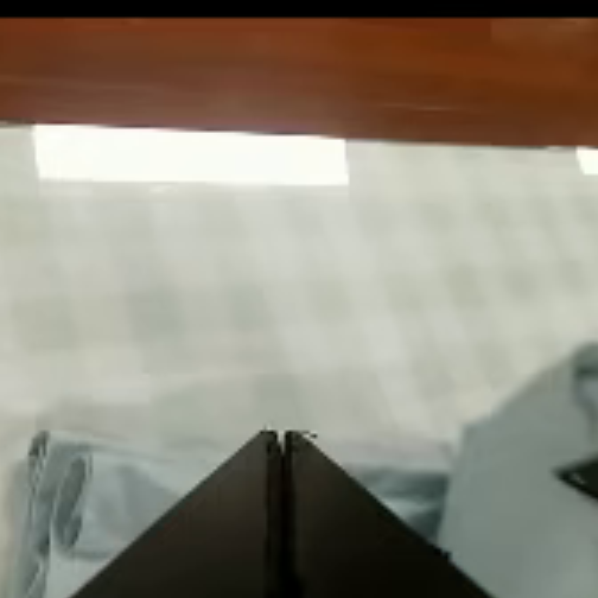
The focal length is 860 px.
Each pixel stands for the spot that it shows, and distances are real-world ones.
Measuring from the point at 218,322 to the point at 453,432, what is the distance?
8.47 inches

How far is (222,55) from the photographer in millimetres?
688

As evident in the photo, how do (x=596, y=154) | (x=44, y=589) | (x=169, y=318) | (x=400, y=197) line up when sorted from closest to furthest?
(x=44, y=589) < (x=169, y=318) < (x=400, y=197) < (x=596, y=154)

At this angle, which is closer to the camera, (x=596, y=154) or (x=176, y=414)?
(x=176, y=414)

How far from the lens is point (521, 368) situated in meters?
0.759

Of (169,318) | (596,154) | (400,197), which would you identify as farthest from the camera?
(596,154)

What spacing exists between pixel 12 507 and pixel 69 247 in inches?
7.15

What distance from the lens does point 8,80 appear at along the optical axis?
0.606 metres

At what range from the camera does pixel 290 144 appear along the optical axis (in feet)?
2.399

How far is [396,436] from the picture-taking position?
0.656 metres

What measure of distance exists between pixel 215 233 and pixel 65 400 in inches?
7.16

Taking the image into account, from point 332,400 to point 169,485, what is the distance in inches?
5.95

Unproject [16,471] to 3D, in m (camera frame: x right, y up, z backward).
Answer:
(-0.168, -0.103, -0.503)

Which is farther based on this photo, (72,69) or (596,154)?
(596,154)

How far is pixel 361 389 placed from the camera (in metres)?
0.660

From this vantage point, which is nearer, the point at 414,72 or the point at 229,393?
the point at 229,393

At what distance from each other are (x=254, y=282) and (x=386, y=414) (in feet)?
0.472

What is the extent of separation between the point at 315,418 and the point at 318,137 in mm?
263

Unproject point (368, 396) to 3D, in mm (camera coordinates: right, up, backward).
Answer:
(54, -76, -660)

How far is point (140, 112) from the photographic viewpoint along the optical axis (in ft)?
2.164

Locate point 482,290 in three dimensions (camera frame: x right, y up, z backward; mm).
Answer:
(166, 8, -777)

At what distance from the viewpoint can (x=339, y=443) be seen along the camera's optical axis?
62.8 centimetres

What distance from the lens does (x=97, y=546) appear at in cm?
50.8
